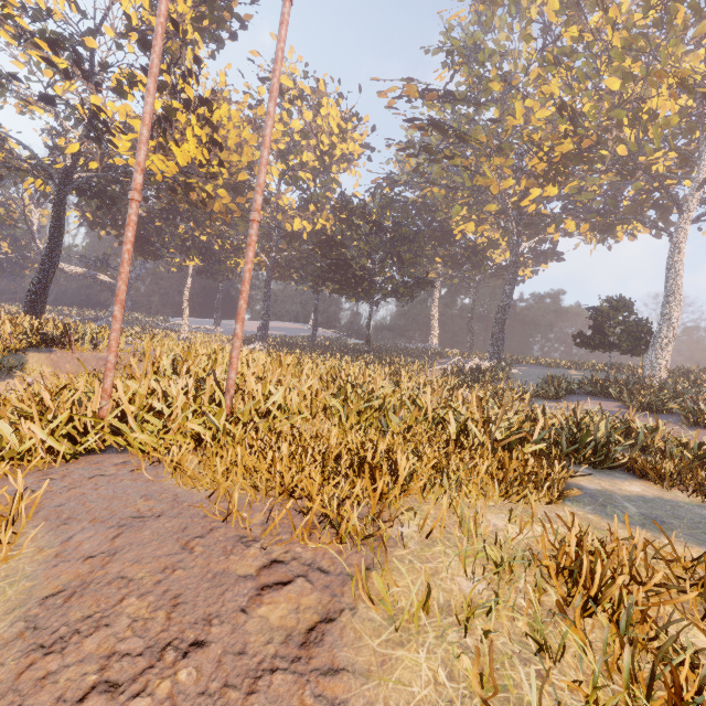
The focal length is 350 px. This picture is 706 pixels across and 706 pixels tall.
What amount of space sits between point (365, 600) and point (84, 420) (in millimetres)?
5819

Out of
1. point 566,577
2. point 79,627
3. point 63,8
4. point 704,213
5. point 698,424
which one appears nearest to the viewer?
point 79,627

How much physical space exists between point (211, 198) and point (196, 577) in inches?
1194

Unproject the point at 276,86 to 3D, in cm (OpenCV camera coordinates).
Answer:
(-137, -477, 632)

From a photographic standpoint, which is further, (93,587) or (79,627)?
(93,587)

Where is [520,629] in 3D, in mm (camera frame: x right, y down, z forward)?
(1170, 1934, 2471)

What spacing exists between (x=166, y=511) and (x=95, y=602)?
1255 mm

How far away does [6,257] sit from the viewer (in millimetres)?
60594

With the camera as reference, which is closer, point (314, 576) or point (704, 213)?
point (314, 576)

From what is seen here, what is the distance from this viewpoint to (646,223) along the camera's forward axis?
2558cm

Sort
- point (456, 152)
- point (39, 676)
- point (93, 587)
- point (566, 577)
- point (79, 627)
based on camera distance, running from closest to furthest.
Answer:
point (39, 676) → point (79, 627) → point (93, 587) → point (566, 577) → point (456, 152)

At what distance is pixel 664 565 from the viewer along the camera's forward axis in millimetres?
3479

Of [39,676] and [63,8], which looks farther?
[63,8]

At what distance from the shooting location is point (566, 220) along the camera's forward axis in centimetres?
3145

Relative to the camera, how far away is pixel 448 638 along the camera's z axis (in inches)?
94.3

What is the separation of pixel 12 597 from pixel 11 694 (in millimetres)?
1019

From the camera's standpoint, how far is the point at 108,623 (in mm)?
2402

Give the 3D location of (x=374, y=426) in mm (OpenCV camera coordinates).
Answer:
(454, 1548, 7449)

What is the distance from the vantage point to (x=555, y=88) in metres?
24.4

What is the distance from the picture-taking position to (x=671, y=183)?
2927cm

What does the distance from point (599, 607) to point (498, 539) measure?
959 mm

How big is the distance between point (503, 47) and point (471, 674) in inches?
1722

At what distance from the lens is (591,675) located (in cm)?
197
